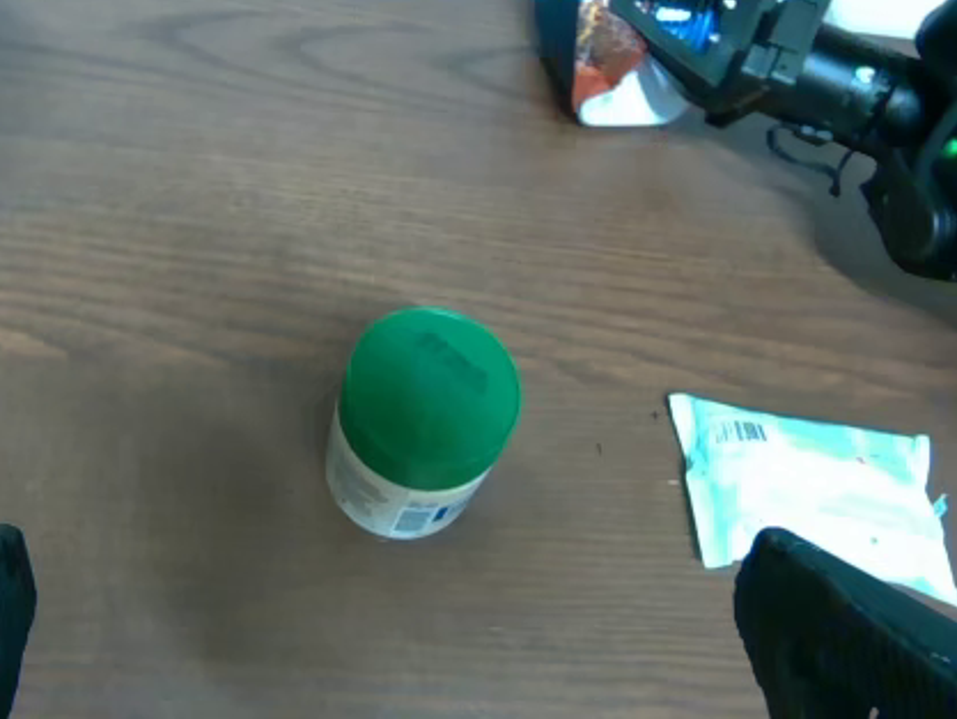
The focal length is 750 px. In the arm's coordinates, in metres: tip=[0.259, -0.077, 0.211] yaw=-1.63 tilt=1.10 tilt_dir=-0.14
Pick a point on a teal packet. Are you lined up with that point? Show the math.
Teal packet: at (820, 478)
Where the gripper would land if lowered vertically: below the image
Gap right in the image ~ 0.232 m
Gap up in the image ~ 0.108 m
Image right, in the arm's axes = (cos(yaw), sin(yaw)) = (cos(-1.63), sin(-1.63)) = (-0.059, -0.998)
Image up, in the arm's axes = (-sin(yaw), cos(yaw)) = (0.998, -0.059)
Move = gap right * image right + gap up * image up = 0.232 * (-0.059, -0.998) + 0.108 * (0.998, -0.059) = (0.094, -0.238) m
Goal = tip + move = (0.259, -0.077) + (0.094, -0.238) = (0.353, -0.315) m
Distance to move = sqrt(0.094**2 + (-0.238)**2) = 0.256 m
Lined up (within 0.02 m)? 0.256 >= 0.02, so no
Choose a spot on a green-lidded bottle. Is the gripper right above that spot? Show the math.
Green-lidded bottle: at (428, 410)
Where the gripper would land if lowered vertically: below the image
Gap right in the image ~ 0.039 m
Gap up in the image ~ 0.098 m
Image right, in the arm's axes = (cos(yaw), sin(yaw)) = (cos(-1.63), sin(-1.63)) = (-0.059, -0.998)
Image up, in the arm's axes = (-sin(yaw), cos(yaw)) = (0.998, -0.059)
Move = gap right * image right + gap up * image up = 0.039 * (-0.059, -0.998) + 0.098 * (0.998, -0.059) = (0.096, -0.045) m
Goal = tip + move = (0.259, -0.077) + (0.096, -0.045) = (0.355, -0.122) m
Distance to move = sqrt(0.096**2 + (-0.045)**2) = 0.106 m
Lined up (within 0.02 m)? 0.106 >= 0.02, so no
